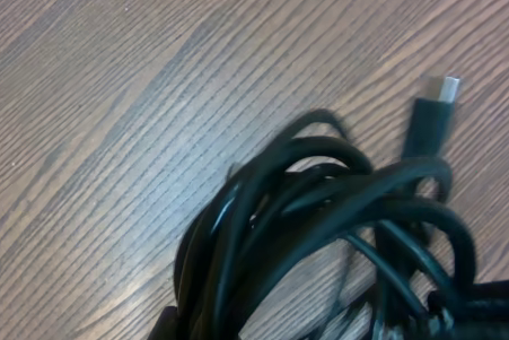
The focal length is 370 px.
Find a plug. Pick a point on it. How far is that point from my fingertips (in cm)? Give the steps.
Where the fingertips would meet: pixel (199, 328), depth ≈ 9.5 cm
Plug: pixel (436, 105), depth ≈ 28.4 cm
Ahead = object depth - fingertip depth = 28.4 - 9.5 = 18.9 cm
Right of the fingertips ≈ 18.3 cm
Down from the fingertips ≈ -10.6 cm
Total distance = √(ahead² + right² + down²) = √(18.9² + 18.3² + (-10.6)²) = 28.4 cm
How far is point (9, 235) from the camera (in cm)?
28.8
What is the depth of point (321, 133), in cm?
28.5
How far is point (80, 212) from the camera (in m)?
0.287
